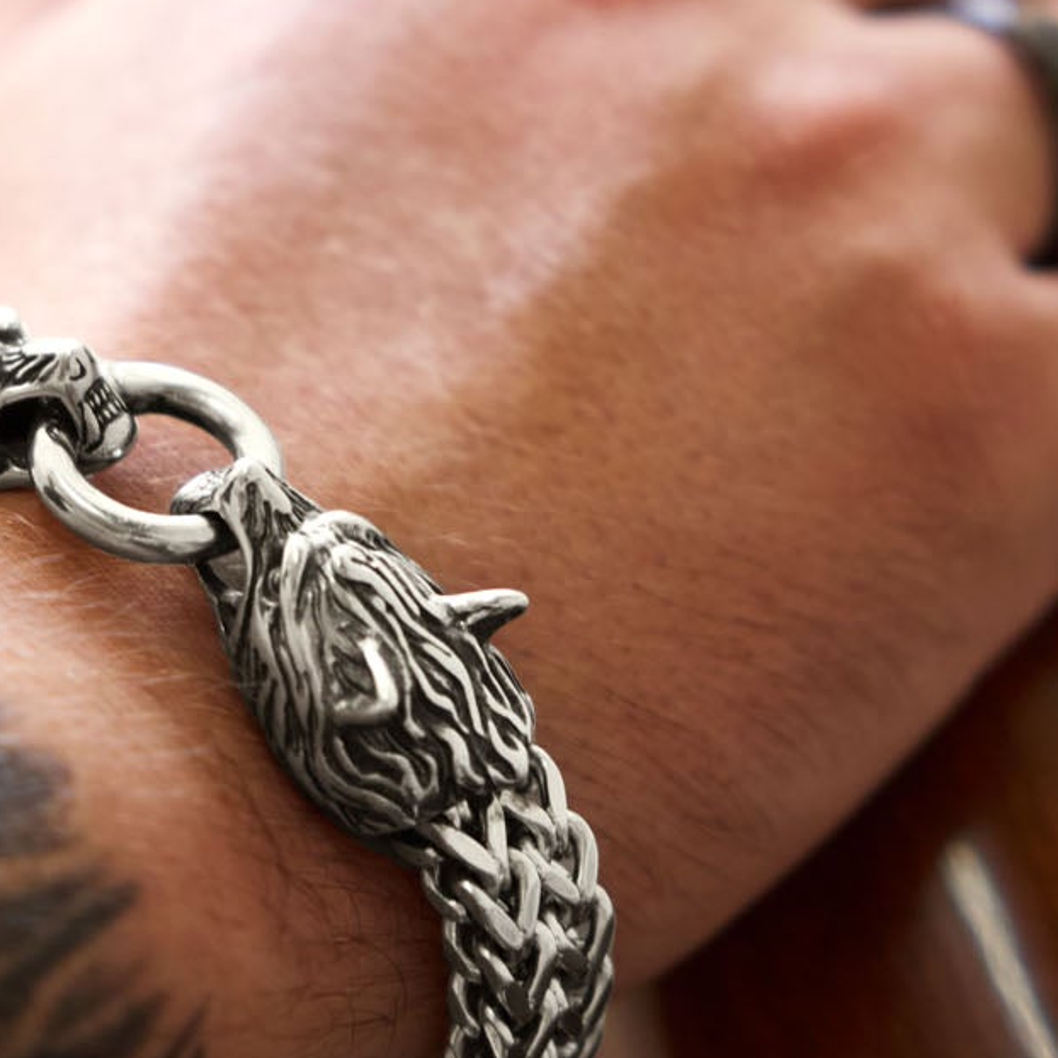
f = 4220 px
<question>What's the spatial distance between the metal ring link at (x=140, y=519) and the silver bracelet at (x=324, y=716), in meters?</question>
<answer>Around 0.018 metres, point to point.</answer>
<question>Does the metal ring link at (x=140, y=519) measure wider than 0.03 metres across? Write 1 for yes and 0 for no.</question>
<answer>0</answer>
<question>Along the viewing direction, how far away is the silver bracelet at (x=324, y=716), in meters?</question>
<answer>Maybe 0.267 metres.</answer>
